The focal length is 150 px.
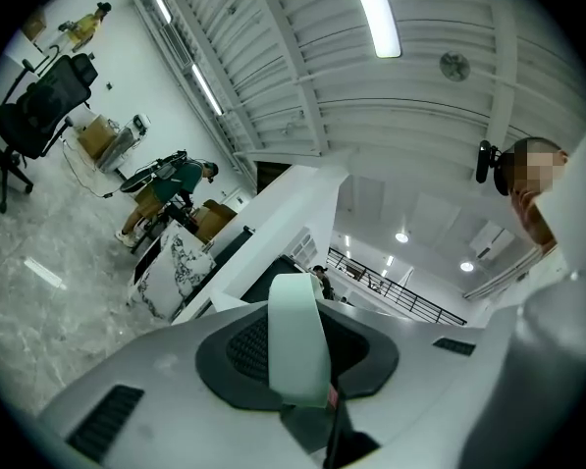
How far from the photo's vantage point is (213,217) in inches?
76.82

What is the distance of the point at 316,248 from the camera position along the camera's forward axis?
3.557 metres

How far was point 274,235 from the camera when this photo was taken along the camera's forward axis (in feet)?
4.198

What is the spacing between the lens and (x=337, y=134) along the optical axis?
168.8 cm

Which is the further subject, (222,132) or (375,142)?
(222,132)

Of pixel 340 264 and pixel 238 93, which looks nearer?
pixel 238 93

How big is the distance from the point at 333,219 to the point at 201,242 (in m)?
3.330

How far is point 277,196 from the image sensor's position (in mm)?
2194

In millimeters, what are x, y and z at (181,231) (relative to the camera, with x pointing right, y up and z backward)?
(-1138, 25, -1297)

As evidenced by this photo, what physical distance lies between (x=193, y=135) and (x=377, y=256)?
31.573ft

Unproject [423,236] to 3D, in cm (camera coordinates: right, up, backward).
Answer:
(541.7, -16.0, -502.4)

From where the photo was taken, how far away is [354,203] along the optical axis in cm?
665.1

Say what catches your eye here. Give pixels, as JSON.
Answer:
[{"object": "soap dish", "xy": [298, 336]}]

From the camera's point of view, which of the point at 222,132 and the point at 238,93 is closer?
the point at 238,93

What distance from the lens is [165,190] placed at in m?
1.332

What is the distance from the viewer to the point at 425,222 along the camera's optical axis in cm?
455.1

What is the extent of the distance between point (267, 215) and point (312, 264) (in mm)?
2157

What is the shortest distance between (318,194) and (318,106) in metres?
1.191
